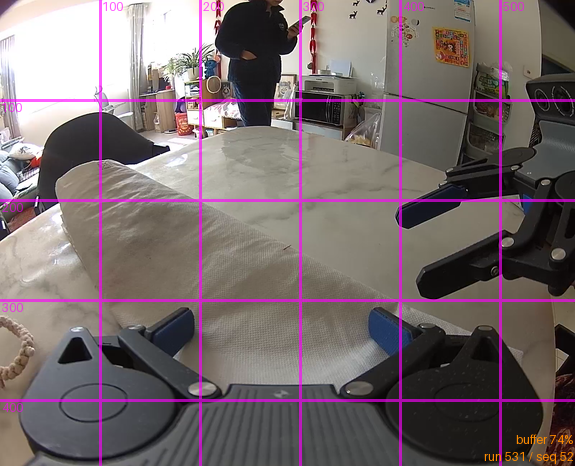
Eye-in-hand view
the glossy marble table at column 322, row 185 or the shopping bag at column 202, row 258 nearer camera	The shopping bag.
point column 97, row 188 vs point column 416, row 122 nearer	Point column 97, row 188.
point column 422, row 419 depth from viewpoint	4.1 centimeters.
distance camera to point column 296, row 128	220.4 centimeters.
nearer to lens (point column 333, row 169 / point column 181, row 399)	Point column 181, row 399.
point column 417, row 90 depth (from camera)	122.4 centimeters.
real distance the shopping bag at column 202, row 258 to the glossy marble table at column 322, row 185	18.8 centimeters.
